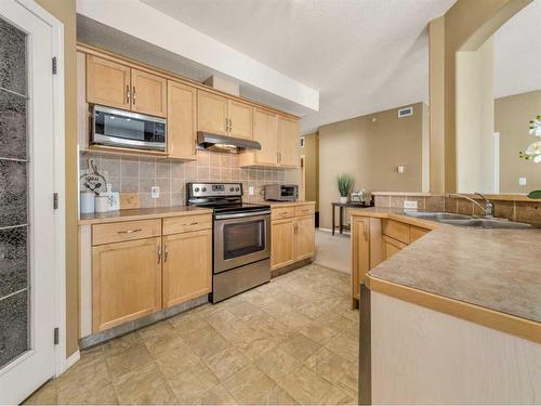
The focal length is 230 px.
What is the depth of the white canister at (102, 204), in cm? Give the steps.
Edges: (100, 195), (100, 213)
Real size: about 14.8 cm
Size in pixels = 213 - 195 = 18 px
Depth = focal length * real size / size in pixels = 230 * 14.8 / 18 = 189.1 cm
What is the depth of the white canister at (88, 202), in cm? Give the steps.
Edges: (87, 190), (86, 214)
Real size: about 19.0 cm
Size in pixels = sqrt((87 - 86)^2 + (214 - 190)^2) = 24 px
Depth = focal length * real size / size in pixels = 230 * 19.0 / 24 = 182.1 cm
